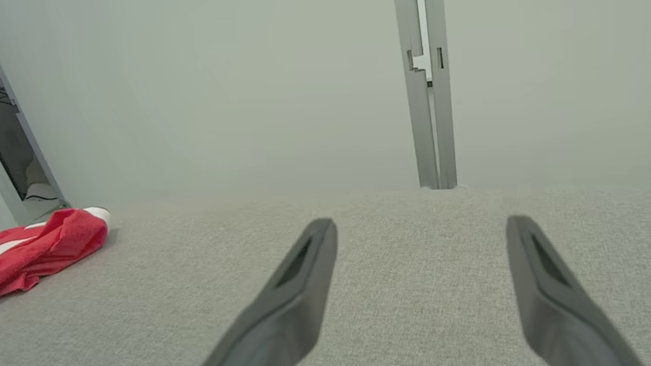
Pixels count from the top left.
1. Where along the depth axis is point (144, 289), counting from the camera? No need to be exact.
44 centimeters
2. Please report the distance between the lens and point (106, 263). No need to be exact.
51 centimeters
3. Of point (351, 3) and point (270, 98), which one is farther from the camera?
point (270, 98)
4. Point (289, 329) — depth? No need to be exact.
8 centimeters
